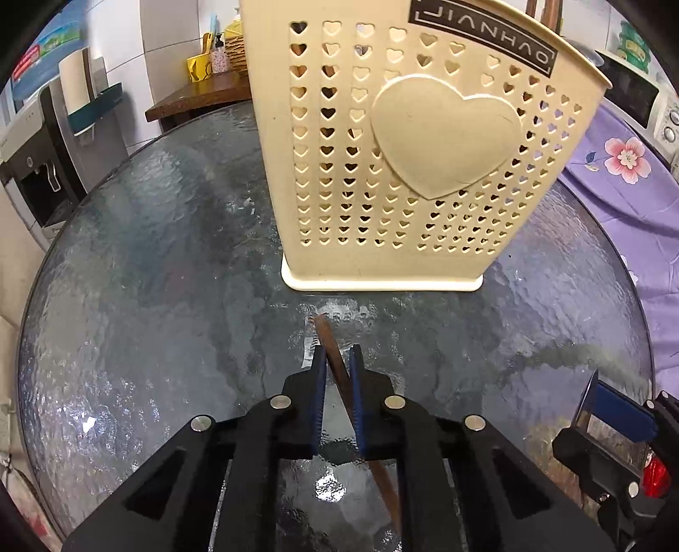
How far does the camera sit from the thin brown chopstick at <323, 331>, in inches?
5.5 in
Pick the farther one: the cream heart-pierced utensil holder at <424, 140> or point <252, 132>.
point <252, 132>
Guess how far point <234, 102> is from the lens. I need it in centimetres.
49.6 cm
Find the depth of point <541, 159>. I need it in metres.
0.074 m
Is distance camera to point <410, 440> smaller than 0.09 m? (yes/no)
yes
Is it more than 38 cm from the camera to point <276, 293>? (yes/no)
no
